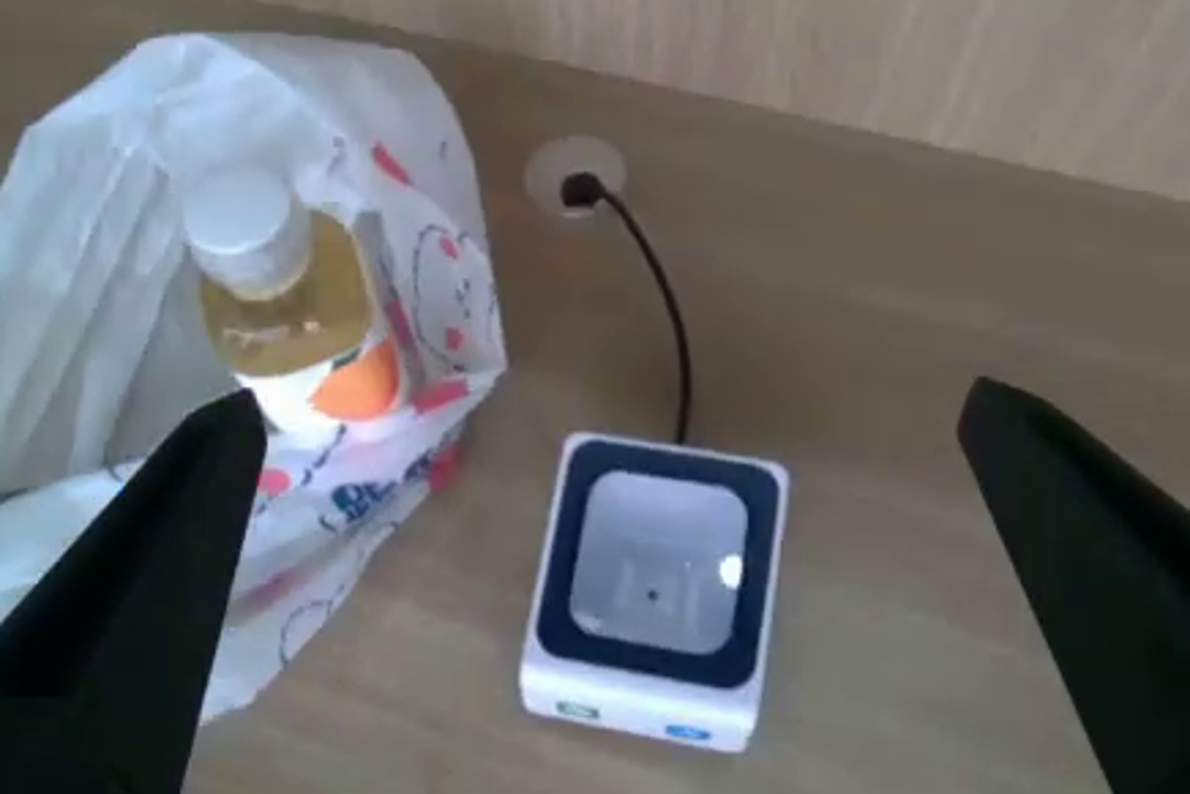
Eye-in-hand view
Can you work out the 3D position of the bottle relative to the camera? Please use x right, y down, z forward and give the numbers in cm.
(-8.9, -5.7, 31.3)

